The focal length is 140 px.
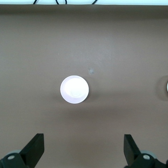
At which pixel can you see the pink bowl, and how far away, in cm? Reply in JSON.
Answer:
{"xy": [74, 89], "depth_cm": 61.1}

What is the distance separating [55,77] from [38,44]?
15.9 cm

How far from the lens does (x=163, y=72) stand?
0.58 metres

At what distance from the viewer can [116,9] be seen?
572 mm

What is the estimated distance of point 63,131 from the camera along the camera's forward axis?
635 millimetres

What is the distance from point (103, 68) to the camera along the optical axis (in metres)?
0.60

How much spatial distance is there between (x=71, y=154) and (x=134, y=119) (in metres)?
0.34

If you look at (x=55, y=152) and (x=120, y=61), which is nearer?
(x=120, y=61)

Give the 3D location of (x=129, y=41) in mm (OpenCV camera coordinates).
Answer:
(196, -185, 579)

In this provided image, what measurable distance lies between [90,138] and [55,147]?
17.4 centimetres

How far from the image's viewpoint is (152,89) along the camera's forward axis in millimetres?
590

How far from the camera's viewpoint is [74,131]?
24.85 inches

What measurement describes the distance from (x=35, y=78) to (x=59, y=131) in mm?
263

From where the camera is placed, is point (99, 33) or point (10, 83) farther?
point (10, 83)

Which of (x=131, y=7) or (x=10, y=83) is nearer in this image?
(x=131, y=7)

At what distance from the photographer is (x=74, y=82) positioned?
60.4cm

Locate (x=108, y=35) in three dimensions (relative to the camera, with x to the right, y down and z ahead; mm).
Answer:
(109, -209, 583)

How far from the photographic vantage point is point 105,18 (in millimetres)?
578
